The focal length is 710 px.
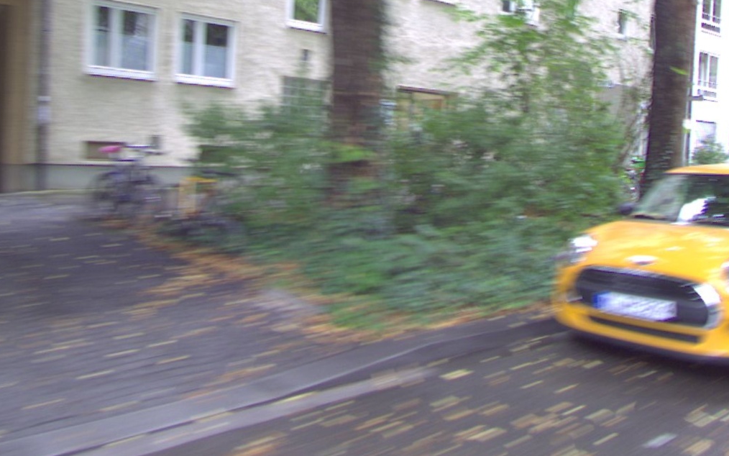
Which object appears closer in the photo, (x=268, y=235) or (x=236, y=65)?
(x=268, y=235)

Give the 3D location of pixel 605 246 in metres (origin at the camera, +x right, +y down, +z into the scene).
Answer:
(1.80, 0.12, 5.40)

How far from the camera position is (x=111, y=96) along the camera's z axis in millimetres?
13307

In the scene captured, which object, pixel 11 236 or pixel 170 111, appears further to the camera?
pixel 170 111

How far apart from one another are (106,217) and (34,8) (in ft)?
15.6

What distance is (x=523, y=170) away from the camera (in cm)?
760

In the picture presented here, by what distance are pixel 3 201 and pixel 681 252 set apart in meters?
9.83

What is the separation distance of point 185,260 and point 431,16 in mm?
12925

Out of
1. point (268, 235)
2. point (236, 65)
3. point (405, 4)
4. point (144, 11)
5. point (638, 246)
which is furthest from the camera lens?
point (405, 4)

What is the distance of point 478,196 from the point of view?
7.52m

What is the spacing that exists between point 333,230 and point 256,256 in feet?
3.92

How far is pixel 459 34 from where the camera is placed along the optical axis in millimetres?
19131

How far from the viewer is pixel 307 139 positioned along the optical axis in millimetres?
7409

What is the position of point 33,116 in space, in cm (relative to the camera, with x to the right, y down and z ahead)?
(-589, -190, 1245)

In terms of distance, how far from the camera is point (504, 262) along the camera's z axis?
7.05 m

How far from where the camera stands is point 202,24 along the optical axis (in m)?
14.4

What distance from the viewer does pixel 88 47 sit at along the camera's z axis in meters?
12.9

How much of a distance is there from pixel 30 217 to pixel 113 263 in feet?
11.3

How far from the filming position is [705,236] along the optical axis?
5110 mm

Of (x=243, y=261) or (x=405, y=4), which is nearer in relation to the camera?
(x=243, y=261)

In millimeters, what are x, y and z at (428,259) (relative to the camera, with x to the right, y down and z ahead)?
(612, 279, 6874)

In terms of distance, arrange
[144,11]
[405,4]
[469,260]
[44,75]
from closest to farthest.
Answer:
1. [469,260]
2. [44,75]
3. [144,11]
4. [405,4]

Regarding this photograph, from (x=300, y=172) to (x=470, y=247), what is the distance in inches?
72.1
